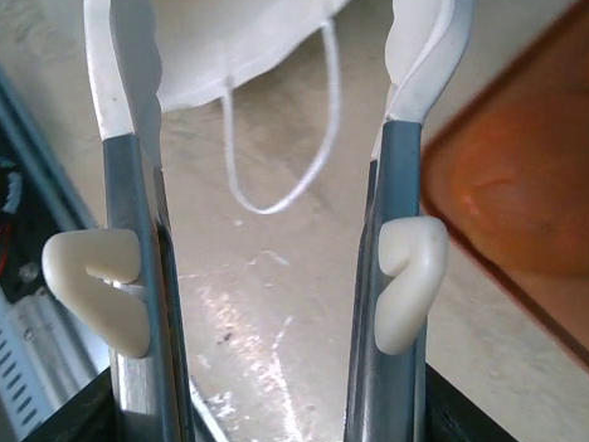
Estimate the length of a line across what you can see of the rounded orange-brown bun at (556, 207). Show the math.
Physical size ≈ 8.7 cm
Edges: (556, 95), (556, 275)
Size in pixels = 275 − 95 = 180 px
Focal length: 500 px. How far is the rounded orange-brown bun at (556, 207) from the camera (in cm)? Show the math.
Depth = focal length × physical size / size in pixels = 500 × 8.7 / 180 = 24.2 cm
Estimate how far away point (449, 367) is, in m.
0.266
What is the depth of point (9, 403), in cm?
38.8
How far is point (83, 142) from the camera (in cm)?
42.1
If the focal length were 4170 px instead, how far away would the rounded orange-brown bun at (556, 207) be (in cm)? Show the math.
Depth = focal length × physical size / size in pixels = 4170 × 8.7 / 180 = 201.6 cm
